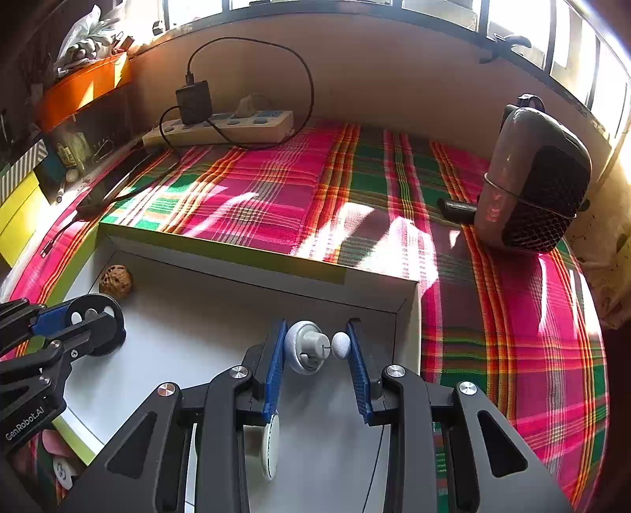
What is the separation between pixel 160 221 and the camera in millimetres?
189

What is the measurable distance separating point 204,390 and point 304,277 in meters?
0.078

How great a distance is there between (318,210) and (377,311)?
0.100m

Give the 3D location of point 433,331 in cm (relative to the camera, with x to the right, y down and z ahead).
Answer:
(7.5, 4.1, 13.4)

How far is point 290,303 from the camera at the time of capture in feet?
0.468

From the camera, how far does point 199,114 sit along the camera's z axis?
29.0 centimetres

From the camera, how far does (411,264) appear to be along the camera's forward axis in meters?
0.166

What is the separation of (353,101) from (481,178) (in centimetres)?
22.9

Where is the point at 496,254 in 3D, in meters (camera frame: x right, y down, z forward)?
(0.167, -0.009, 0.176)

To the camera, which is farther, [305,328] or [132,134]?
[132,134]

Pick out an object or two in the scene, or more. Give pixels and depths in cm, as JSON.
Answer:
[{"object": "small grey-and-white knob", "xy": [311, 347], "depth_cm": 10.1}]

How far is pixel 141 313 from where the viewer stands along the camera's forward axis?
133 millimetres

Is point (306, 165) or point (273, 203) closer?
point (273, 203)

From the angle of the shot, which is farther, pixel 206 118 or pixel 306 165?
pixel 206 118

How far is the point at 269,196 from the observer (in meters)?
0.210

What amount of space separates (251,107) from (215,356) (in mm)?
336

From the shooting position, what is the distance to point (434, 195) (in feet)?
0.738

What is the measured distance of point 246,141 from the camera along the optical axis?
283mm
